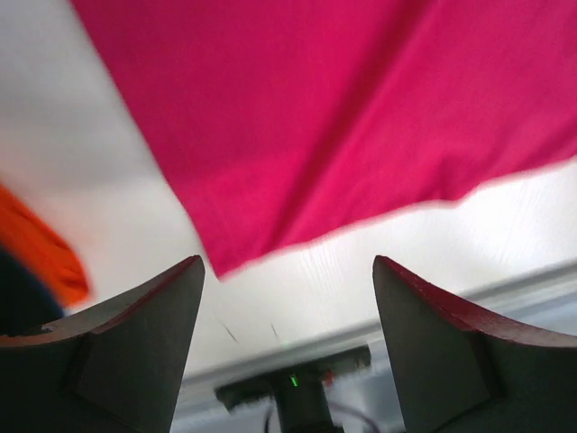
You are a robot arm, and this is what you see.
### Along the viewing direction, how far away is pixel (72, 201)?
Roughly 203 millimeters.

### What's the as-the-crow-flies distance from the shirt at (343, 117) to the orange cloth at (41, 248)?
Best guess: 182 millimeters.

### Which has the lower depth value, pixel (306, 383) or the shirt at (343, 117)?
I'd say the shirt at (343, 117).

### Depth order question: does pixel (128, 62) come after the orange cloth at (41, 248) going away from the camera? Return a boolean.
False

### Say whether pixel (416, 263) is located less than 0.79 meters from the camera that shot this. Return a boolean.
True

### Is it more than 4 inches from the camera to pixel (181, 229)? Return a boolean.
True

